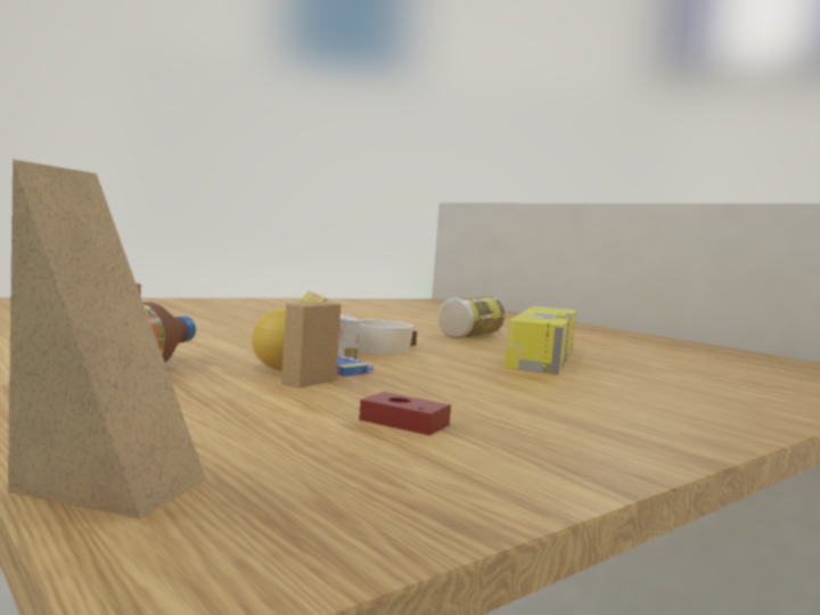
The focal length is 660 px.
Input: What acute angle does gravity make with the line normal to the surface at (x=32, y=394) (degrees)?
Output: 90
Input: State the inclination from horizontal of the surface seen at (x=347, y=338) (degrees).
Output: 90
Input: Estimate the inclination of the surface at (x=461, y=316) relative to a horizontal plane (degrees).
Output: 90
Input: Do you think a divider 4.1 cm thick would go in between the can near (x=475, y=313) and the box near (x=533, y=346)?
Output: Yes.
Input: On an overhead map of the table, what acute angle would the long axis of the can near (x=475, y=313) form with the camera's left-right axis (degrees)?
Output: 56
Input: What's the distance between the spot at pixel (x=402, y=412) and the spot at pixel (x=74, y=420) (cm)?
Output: 24.9
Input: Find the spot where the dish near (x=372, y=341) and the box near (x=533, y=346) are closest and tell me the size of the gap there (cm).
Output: 13.2
